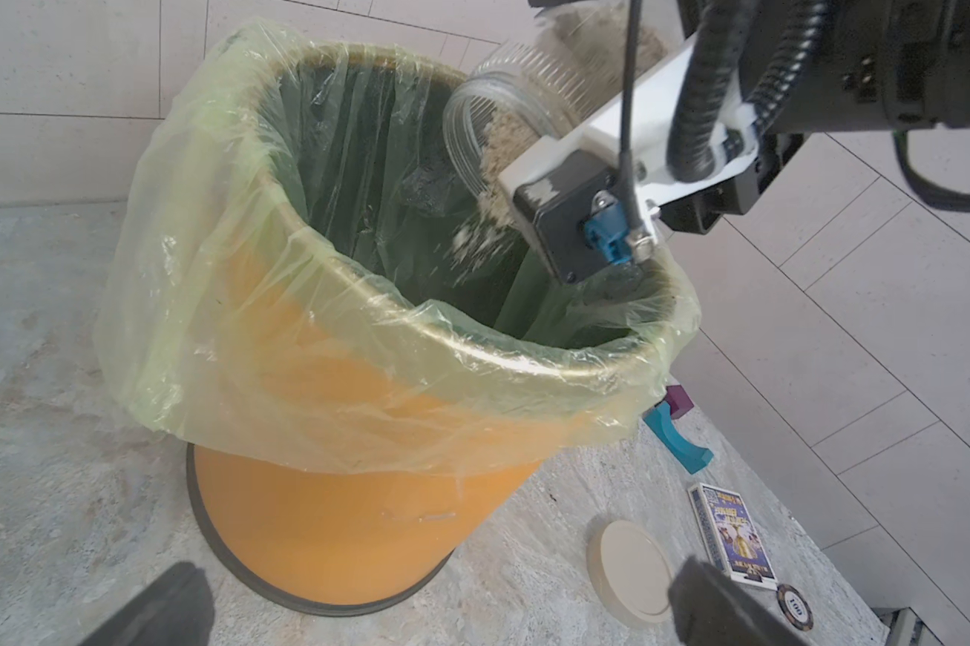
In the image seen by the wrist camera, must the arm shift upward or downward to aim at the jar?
up
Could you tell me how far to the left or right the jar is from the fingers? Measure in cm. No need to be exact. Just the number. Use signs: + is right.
2
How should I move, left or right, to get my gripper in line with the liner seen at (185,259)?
left
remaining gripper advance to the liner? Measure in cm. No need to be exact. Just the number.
10
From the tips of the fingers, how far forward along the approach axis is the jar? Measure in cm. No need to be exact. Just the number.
17
